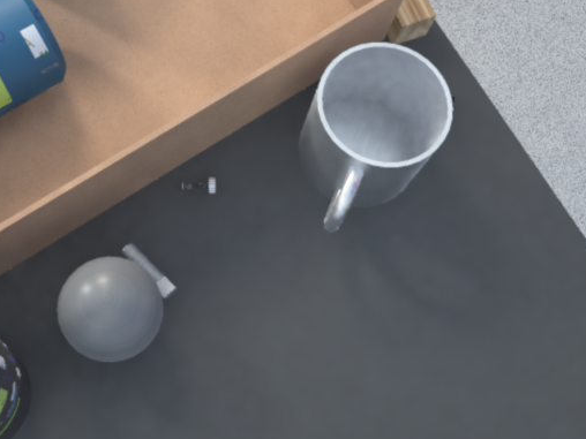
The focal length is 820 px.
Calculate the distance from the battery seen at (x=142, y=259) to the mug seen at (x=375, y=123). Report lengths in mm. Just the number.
200

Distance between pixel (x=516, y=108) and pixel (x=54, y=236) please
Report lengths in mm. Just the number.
1162

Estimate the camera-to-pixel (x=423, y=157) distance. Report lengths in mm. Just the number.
525

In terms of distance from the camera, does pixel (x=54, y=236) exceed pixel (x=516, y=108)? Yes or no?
No.

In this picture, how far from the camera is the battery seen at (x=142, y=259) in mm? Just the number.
552

